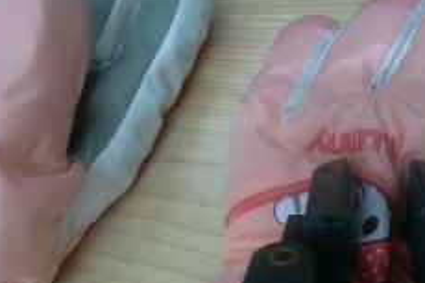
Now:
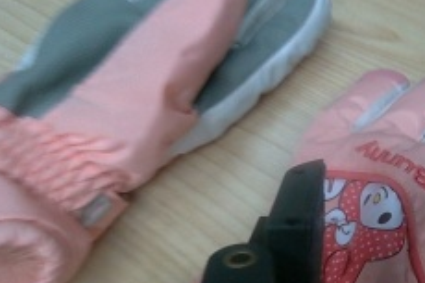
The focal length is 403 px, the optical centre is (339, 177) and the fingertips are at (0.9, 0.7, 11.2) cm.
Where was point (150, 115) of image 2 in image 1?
out of view
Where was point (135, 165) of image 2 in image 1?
[13, 268]
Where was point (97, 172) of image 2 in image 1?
out of view
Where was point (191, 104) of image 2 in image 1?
[62, 158]
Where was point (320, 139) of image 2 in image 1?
[252, 140]
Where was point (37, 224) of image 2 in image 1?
out of view
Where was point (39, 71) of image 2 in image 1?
out of view
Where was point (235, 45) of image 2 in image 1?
[106, 62]
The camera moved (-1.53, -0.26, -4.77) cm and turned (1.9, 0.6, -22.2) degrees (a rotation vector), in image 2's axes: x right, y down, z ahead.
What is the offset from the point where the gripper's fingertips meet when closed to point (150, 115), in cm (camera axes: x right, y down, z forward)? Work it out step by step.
In image 1: out of view, so can't triangulate
Estimated depth ≈ 15.2 cm
Right of the camera = (x - centre x) * depth / focal length = (150 - 339) * 15.2 / 403 = -7.1 cm
Down from the camera = (y - centre y) * depth / focal length = (115 - 177) * 15.2 / 403 = -2.3 cm
Offset = (right, down, depth) - fingertips = (-7.1, -2.3, 15.2) - (0.9, 0.7, 11.2) = (-8.0, -3.0, 4.0) cm
Between the fingers? no
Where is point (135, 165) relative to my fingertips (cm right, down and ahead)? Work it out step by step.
In image 1: (13, 268)
Lens distortion: small
Without the rotation = (13, 268) rotated by (-1.9, -0.6, 22.2) degrees = (-8, 150)
Shift in x = -8 - 135 = -143 px
Pixels from centre = -8 - 339 = -347 px
Depth = (focal length * move right - pixels from centre * move ahead) / shift = (403 * (-1.53) - (-347) * (-4.77)) / (-143) = (-616.59 - 1655.19) / (-143) = -2271.78 / (-143) = 15.9 cm
Right of the camera = (x - centre x) * depth / focal length = (135 - 339) * 15.9 / 403 = -8.0 cm
Down from the camera = (y - centre y) * depth / focal length = (165 - 177) * 15.9 / 403 = -0.5 cm
Offset = (right, down, depth) - fingertips = (-8.0, -0.5, 15.9) - (0.9, 0.7, 11.2) = (-8.9, -1.2, 4.7) cm
Between the fingers? no
